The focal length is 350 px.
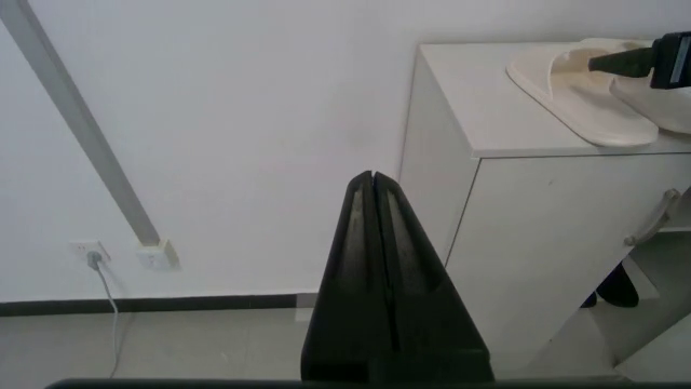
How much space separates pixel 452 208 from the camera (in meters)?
0.344

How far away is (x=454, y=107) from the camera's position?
341mm

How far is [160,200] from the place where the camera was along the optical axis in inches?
25.07

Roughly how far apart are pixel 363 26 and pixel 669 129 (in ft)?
1.141

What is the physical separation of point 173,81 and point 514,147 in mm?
450

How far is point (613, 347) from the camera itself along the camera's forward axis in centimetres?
67.6

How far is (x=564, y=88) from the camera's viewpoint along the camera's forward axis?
34.0 centimetres

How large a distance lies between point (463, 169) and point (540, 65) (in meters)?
0.147

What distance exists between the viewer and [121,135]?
0.549 m

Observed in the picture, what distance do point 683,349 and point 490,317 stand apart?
351mm

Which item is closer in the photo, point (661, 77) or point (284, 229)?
point (661, 77)

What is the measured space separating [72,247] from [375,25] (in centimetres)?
71.1

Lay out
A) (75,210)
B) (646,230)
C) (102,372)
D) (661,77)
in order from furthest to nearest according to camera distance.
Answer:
1. (102,372)
2. (75,210)
3. (646,230)
4. (661,77)

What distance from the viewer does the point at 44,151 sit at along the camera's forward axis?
560 millimetres

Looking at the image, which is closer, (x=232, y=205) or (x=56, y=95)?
(x=56, y=95)

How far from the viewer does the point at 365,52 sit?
48.8cm

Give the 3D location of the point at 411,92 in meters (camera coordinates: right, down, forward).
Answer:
(0.100, -0.154, 0.518)

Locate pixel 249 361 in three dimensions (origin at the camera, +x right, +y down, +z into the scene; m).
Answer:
(-0.210, 0.367, 0.792)

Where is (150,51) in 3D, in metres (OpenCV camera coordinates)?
(-0.257, -0.196, 0.471)

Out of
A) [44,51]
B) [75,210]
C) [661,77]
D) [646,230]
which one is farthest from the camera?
[75,210]

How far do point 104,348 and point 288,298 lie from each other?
1.410 feet

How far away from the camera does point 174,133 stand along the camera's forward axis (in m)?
0.551

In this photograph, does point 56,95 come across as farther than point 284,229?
No
